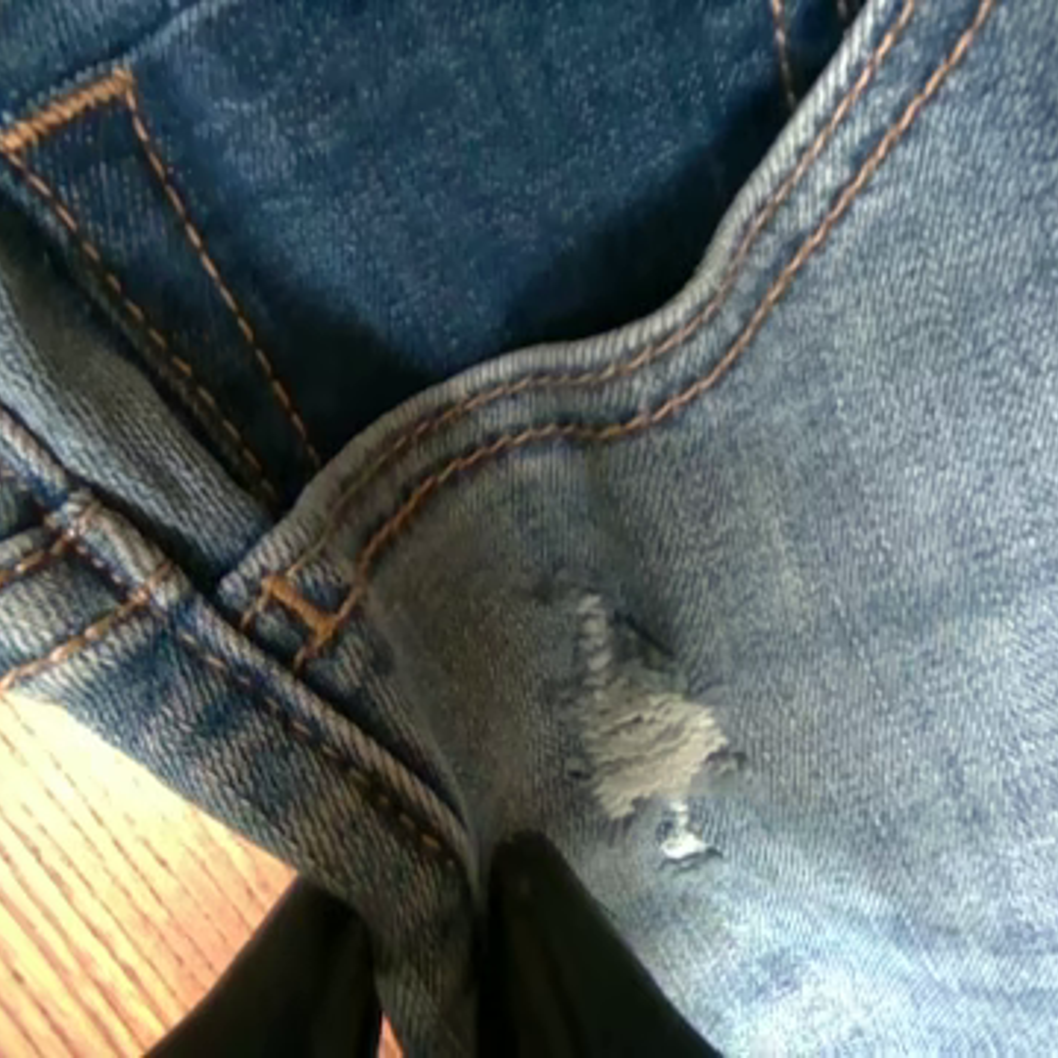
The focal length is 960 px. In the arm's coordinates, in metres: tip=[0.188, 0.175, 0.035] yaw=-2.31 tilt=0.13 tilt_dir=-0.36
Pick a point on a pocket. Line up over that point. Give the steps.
Pocket: at (360, 207)
Spot straight below the gripper: (453, 700)
Offset right in the image: about -0.013 m
Offset up in the image: about 0.063 m
Image right, in the arm's axes = (cos(yaw), sin(yaw)) = (cos(-2.31), sin(-2.31)) = (-0.674, -0.739)
Image up, in the arm's axes = (-sin(yaw), cos(yaw)) = (0.739, -0.674)
Move = offset right * image right + offset up * image up = -0.013 * (-0.674, -0.739) + 0.063 * (0.739, -0.674) = (0.055, -0.033) m
Target = tip + move = (0.188, 0.175) + (0.055, -0.033) = (0.243, 0.142) m
Length of the move = sqrt(0.055^2 + (-0.033)^2) = 0.064 m
Lined up to begin with (within 0.02 m)? 0.064 >= 0.02, so no
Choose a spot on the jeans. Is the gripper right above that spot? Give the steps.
Jeans: at (974, 501)
Spot straight below the gripper: (453, 700)
Offset right in the image: about 0.067 m
Offset up in the image: about 0.027 m
Image right, in the arm's axes = (cos(yaw), sin(yaw)) = (cos(-2.31), sin(-2.31)) = (-0.674, -0.739)
Image up, in the arm's axes = (-sin(yaw), cos(yaw)) = (0.739, -0.674)
Move = offset right * image right + offset up * image up = 0.067 * (-0.674, -0.739) + 0.027 * (0.739, -0.674) = (-0.025, -0.068) m
Target = tip + move = (0.188, 0.175) + (-0.025, -0.068) = (0.163, 0.107) m
Length of the move = sqrt((-0.025)^2 + (-0.068)^2) = 0.072 m
Lined up (within 0.02 m)? 0.072 >= 0.02, so no
